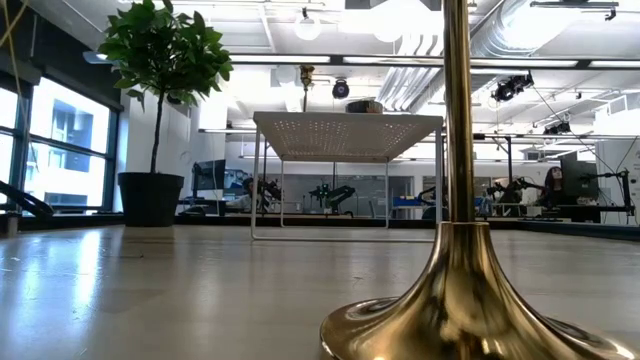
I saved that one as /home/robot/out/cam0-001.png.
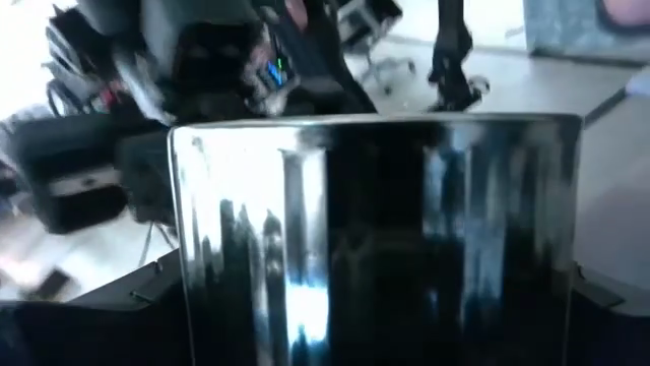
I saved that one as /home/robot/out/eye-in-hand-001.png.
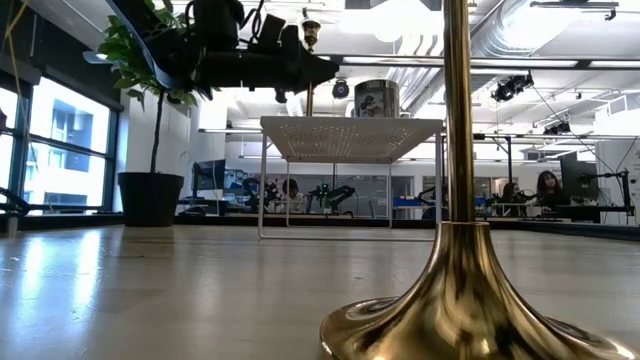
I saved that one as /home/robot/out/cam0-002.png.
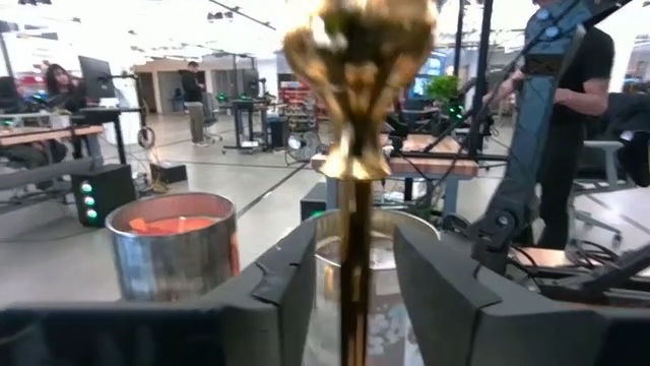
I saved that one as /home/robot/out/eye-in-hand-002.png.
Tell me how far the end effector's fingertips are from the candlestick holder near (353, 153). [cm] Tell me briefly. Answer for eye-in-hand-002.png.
Straight-line range from the fingertips to the candlestick holder near (353, 153): 3.3cm.

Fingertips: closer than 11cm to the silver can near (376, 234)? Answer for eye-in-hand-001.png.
yep

